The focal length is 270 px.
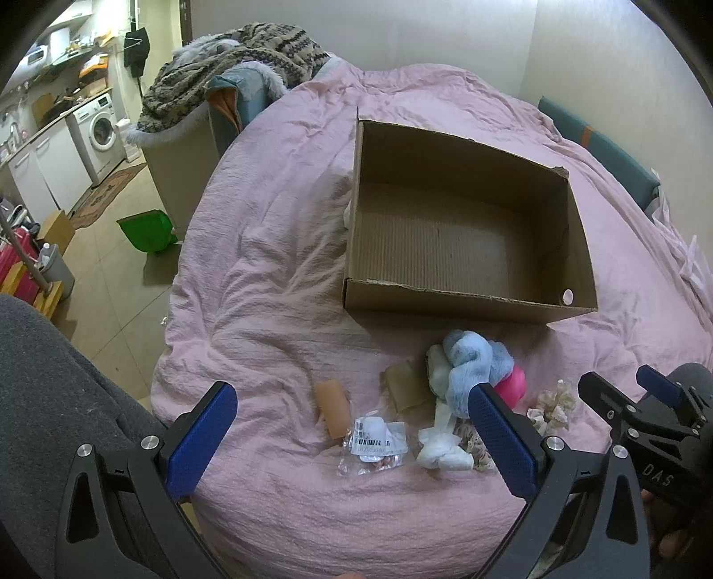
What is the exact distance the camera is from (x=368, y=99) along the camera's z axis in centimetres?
77.2

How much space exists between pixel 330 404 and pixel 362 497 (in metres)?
0.086

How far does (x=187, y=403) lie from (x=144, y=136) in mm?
790

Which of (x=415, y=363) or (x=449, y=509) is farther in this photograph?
(x=415, y=363)

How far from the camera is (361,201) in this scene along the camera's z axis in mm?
335

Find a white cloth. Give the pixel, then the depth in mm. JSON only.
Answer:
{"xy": [441, 450], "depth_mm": 185}

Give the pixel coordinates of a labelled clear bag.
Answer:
(372,443)

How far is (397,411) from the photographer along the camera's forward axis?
230mm

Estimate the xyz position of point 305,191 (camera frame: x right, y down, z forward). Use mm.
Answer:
(-74, -173, 398)

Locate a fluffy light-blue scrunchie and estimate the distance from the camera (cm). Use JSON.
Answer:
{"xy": [468, 361], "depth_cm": 19.5}

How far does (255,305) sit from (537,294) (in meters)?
0.363

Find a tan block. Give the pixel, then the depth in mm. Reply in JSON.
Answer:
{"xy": [332, 408], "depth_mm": 224}

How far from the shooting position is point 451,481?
0.189 metres

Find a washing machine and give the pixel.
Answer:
(100, 129)

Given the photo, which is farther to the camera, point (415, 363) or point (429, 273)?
point (429, 273)

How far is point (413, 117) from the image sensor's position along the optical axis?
2.618 ft

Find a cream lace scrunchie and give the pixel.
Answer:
(553, 403)

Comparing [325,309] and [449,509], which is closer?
[449,509]

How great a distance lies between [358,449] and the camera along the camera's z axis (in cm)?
19.2

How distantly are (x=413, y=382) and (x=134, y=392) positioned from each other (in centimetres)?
96.6

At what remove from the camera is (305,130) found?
1.646 ft

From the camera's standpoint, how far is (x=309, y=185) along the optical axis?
0.408 meters

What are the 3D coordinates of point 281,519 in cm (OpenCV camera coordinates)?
(-5.6, 17.0, 16.1)
